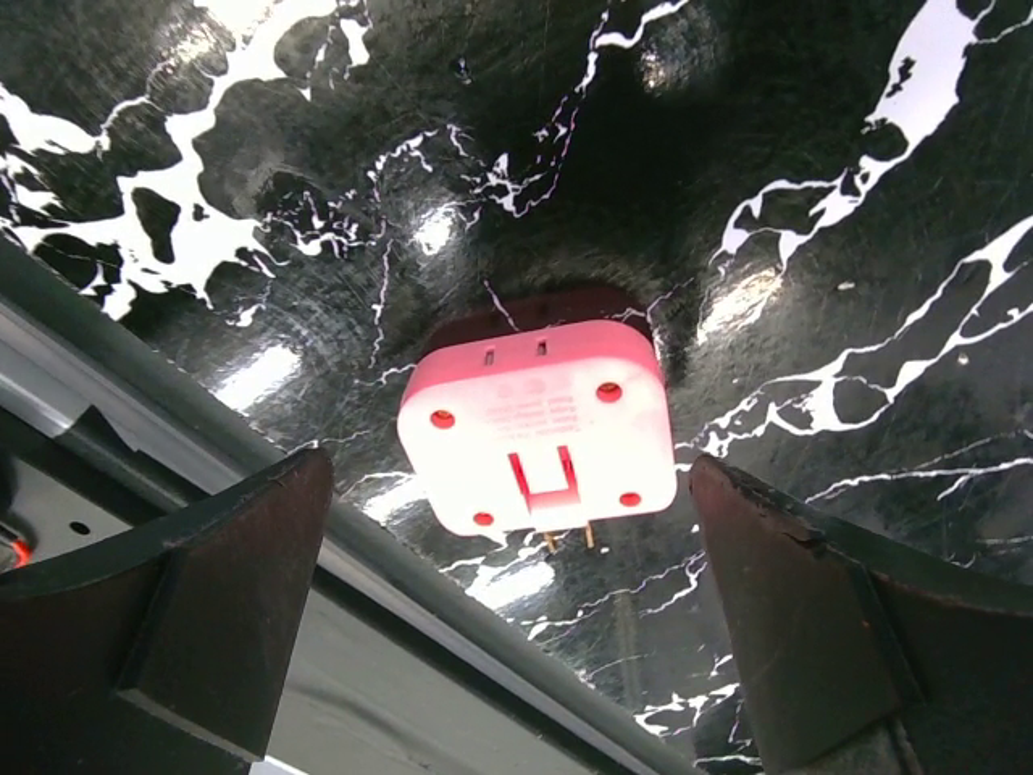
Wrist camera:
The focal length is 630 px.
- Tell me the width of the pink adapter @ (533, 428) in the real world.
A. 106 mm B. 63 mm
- B. 63 mm
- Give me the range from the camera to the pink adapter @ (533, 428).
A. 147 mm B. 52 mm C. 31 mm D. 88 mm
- A. 147 mm
